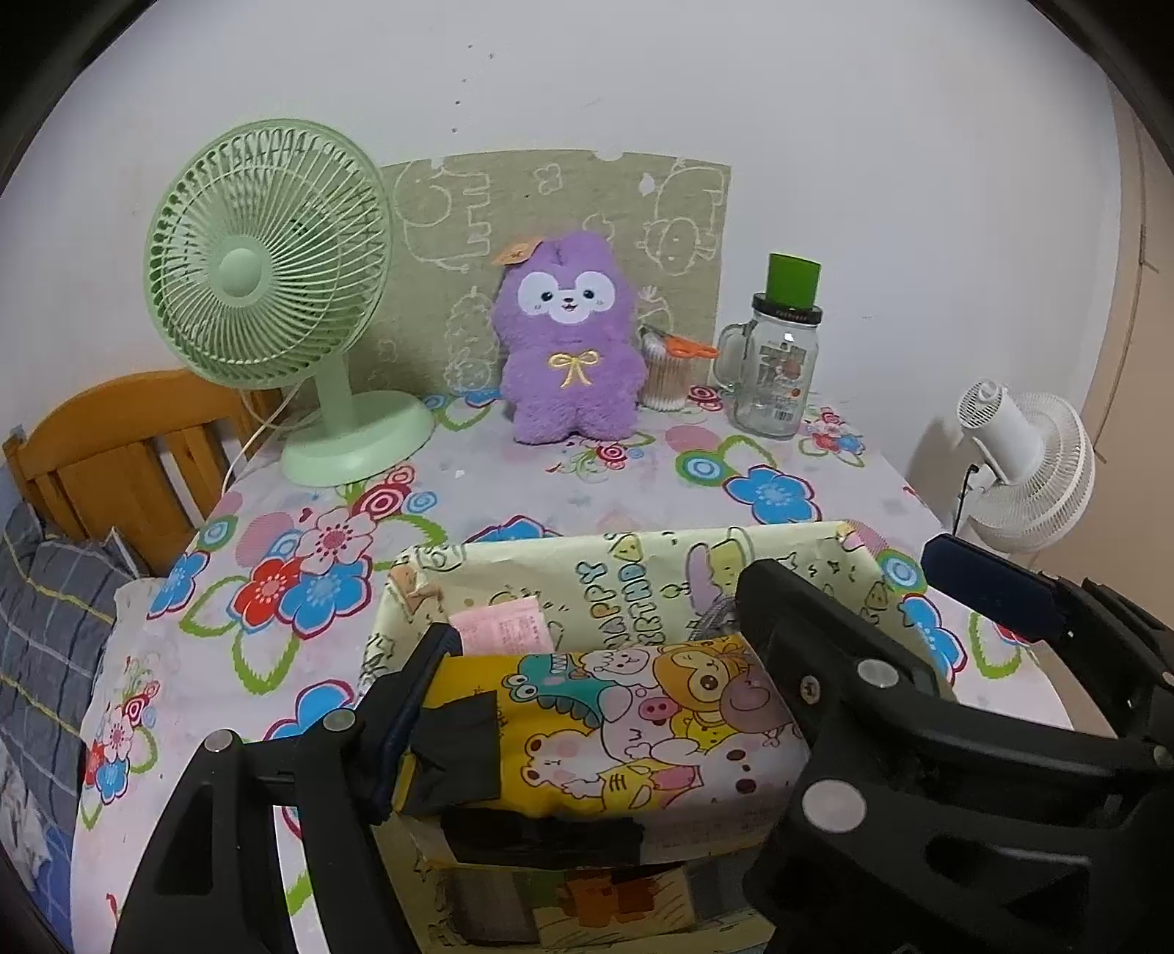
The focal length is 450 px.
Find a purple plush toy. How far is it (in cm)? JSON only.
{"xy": [564, 312], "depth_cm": 38.6}
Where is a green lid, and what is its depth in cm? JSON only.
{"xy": [792, 279], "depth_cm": 35.1}
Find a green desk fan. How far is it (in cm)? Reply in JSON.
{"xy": [271, 236], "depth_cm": 19.9}
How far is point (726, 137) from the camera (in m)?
0.360
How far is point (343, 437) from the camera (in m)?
0.391
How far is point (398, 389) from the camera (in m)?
0.513
